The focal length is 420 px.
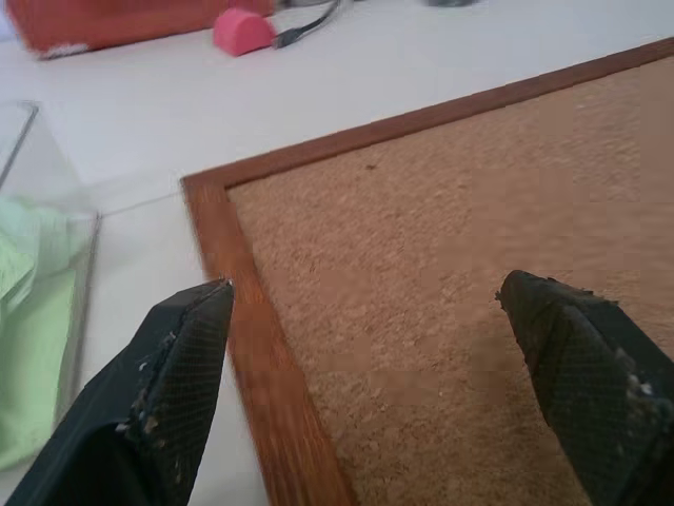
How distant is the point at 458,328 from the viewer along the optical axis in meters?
0.123

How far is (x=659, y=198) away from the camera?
0.157 meters

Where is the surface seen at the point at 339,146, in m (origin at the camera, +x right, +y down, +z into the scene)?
(0.001, -0.053, 0.203)

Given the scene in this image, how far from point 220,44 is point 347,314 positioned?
0.332 metres

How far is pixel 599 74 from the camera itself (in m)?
0.240

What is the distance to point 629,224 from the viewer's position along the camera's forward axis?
0.148 metres

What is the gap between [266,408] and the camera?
0.108 meters

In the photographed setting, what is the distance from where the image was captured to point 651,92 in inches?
8.64

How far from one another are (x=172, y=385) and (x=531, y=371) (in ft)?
0.243

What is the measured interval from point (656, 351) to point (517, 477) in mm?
47

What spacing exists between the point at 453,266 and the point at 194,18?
0.403m

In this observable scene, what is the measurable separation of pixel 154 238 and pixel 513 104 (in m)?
0.194

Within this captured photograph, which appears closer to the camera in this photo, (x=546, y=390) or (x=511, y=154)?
(x=546, y=390)

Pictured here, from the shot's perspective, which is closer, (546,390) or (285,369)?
(546,390)

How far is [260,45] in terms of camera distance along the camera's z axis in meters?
0.357

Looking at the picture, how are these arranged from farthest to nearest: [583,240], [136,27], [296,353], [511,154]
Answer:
[136,27] > [511,154] > [583,240] > [296,353]

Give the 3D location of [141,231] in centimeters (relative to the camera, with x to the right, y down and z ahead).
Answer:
(-8.9, -1.1, 18.8)

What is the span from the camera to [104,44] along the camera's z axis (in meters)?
0.398

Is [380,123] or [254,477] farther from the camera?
[380,123]

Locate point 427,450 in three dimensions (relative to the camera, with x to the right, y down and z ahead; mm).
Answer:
(22, 47, 99)

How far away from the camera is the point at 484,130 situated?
0.671 ft

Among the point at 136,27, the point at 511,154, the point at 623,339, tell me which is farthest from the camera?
the point at 136,27

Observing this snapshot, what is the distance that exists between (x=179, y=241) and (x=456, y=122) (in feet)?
0.485
